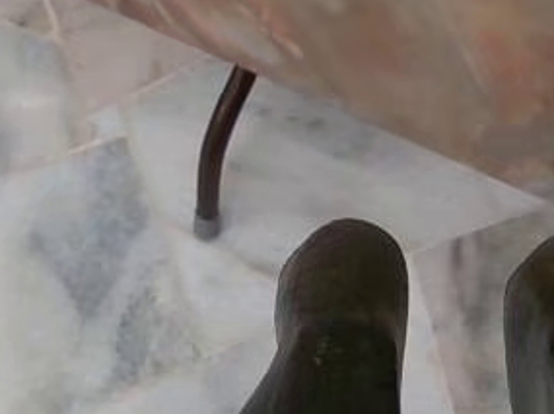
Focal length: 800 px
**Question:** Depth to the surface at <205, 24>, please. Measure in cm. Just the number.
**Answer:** 55.6

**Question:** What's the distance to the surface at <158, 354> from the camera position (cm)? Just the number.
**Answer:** 73.2

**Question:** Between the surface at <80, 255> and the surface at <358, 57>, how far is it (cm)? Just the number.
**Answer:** 41.2

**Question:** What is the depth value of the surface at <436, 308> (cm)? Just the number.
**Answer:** 70.9

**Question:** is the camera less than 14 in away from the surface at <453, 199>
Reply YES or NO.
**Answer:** NO

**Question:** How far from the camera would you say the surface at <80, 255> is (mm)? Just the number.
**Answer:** 793

